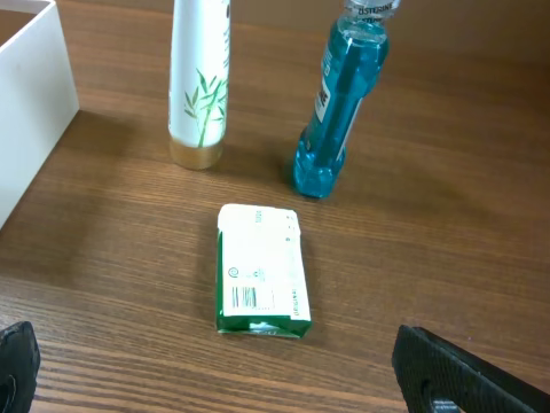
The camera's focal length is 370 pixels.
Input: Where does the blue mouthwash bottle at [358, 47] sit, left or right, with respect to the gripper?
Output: Right.
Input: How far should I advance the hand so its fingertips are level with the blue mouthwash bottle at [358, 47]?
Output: 6.9 inches.
